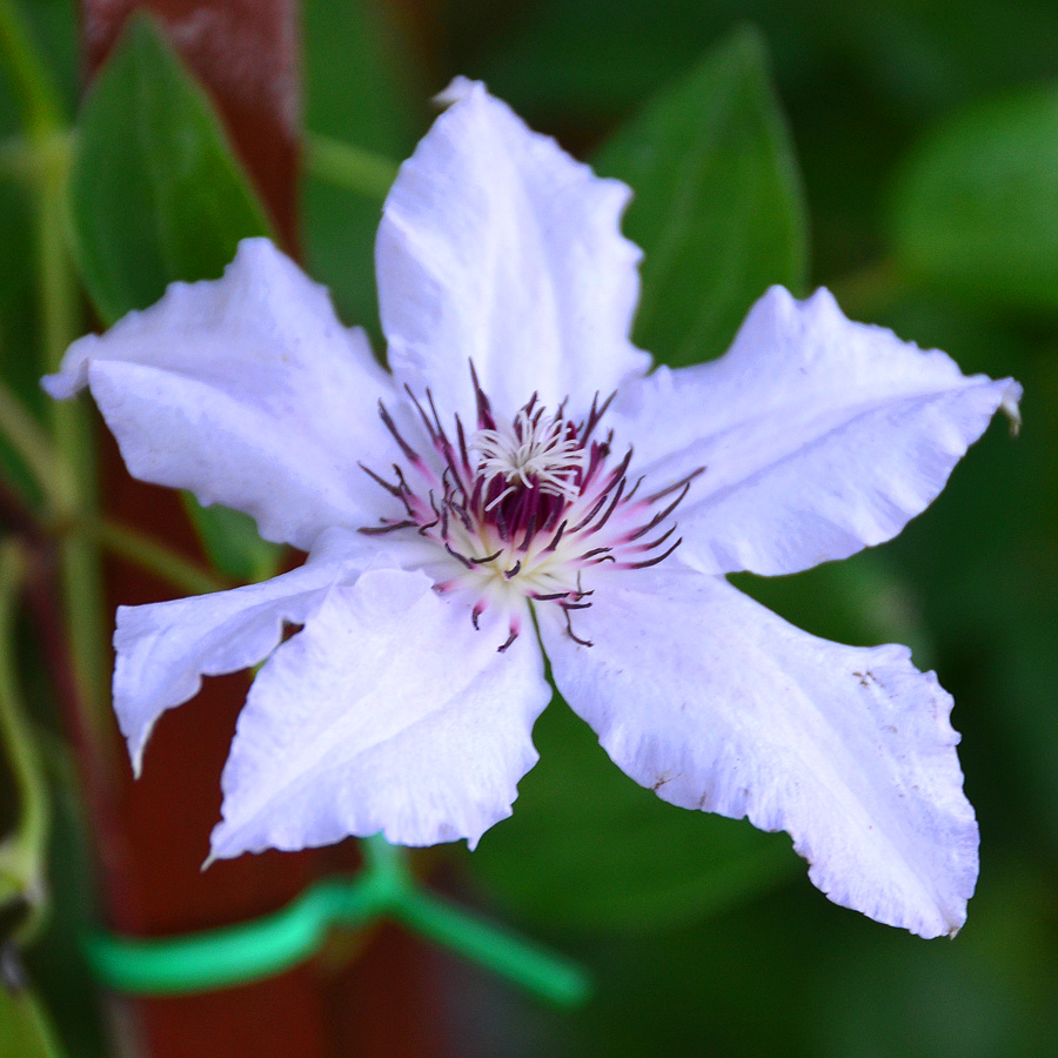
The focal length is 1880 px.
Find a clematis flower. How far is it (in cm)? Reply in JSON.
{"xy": [538, 534], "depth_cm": 23.6}
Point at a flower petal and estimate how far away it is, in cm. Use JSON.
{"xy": [778, 736], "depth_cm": 20.9}
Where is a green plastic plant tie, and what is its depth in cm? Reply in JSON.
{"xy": [310, 932], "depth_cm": 27.8}
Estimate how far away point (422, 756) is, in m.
0.199
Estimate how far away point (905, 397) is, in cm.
22.5
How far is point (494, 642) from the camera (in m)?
0.220
